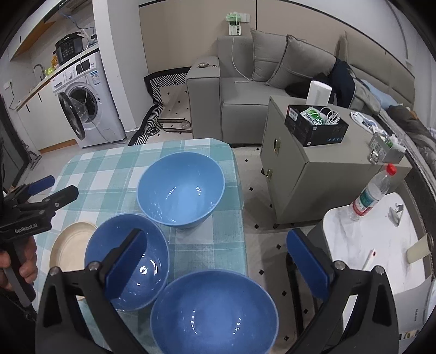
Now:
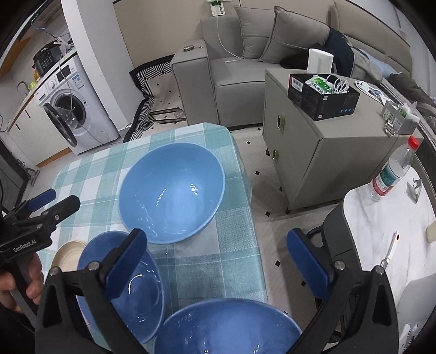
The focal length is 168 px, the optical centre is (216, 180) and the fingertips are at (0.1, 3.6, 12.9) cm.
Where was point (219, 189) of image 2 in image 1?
[219, 193]
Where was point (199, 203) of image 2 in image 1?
[200, 202]
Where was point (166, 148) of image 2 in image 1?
[180, 154]
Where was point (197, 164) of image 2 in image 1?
[202, 171]
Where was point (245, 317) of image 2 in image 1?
[231, 289]
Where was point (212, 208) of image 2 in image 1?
[211, 206]
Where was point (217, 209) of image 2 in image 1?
[215, 207]
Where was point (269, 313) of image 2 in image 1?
[252, 289]
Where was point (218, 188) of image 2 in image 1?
[217, 192]
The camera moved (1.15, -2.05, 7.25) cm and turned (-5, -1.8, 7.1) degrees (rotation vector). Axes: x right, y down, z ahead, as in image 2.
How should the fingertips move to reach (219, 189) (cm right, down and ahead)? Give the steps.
Same point in image 1: (219, 193)
Lens distortion: too large to triangulate
Depth by eye ~ 22.1 cm
Right of the camera = (x - centre x) * depth / focal length = (219 - 216) * 22.1 / 168 = 0.4 cm
Down from the camera = (y - centre y) * depth / focal length = (189 - 180) * 22.1 / 168 = 1.2 cm
From the fingertips = (right, down, depth) - fingertips = (0.4, 1.2, 22.1) - (0.1, 3.6, 12.9) = (0.3, -2.4, 9.2) cm
Between the fingers? no
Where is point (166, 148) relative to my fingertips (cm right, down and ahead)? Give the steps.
Same point in image 1: (180, 154)
Lens distortion: too large to triangulate
Depth by eye ~ 27.4 cm
Right of the camera ~ -8.5 cm
Down from the camera ~ -5.5 cm
From the fingertips = (right, down, depth) - fingertips = (-8.5, -5.5, 27.4) - (0.1, 3.6, 12.9) = (-8.6, -9.1, 14.5) cm
Between the fingers? no
